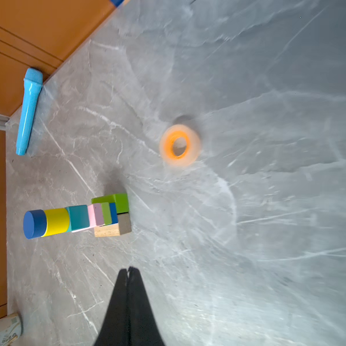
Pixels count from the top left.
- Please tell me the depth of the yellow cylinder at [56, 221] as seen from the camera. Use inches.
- About 8.5 in.
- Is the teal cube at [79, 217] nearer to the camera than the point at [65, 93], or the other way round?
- The teal cube at [79, 217].
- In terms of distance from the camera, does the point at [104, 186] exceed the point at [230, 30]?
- Yes.
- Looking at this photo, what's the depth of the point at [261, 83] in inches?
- About 9.4 in.
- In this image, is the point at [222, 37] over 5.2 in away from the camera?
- Yes.
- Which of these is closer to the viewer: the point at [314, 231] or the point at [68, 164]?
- The point at [314, 231].
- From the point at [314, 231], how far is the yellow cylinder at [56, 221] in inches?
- About 10.7 in.
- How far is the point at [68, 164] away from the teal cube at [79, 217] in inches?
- About 8.2 in.
